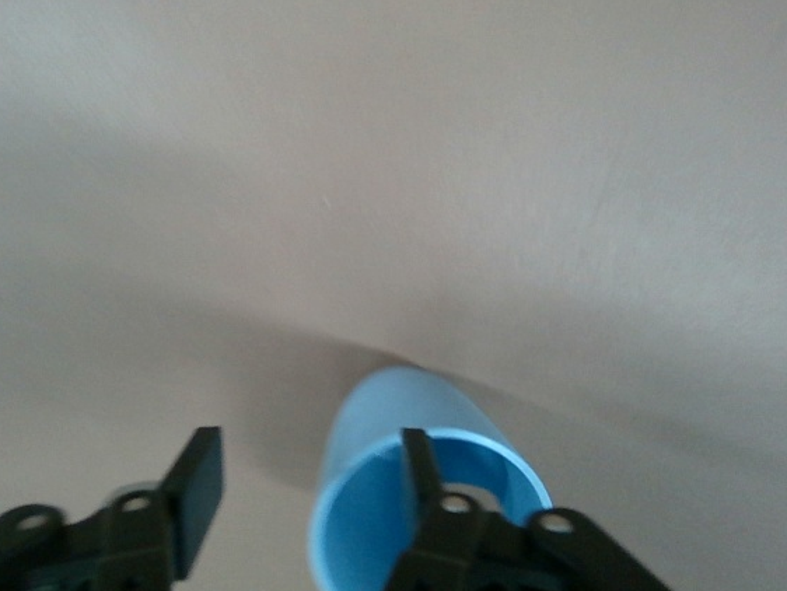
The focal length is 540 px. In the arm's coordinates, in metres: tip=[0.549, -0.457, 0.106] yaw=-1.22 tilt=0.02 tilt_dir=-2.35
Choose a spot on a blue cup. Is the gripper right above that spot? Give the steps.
Blue cup: at (359, 532)
Going straight down, the gripper lands at: (320, 379)
Offset right in the picture ≈ 0.016 m
Offset up in the picture ≈ -0.039 m
Picture right, in the arm's axes = (cos(yaw), sin(yaw)) = (cos(-1.22), sin(-1.22)) = (0.344, -0.939)
Picture up, in the arm's axes = (-sin(yaw), cos(yaw)) = (0.939, 0.344)
Move = offset right × picture right + offset up × picture up = 0.016 × (0.344, -0.939) + (-0.039) × (0.939, 0.344) = (-0.031, -0.028) m
Target = tip + move = (0.549, -0.457) + (-0.031, -0.028) = (0.518, -0.485) m
Length of the move = √((-0.031)² + (-0.028)²) = 0.042 m
Lined up (within 0.02 m)? 0.042 ≥ 0.02, so no
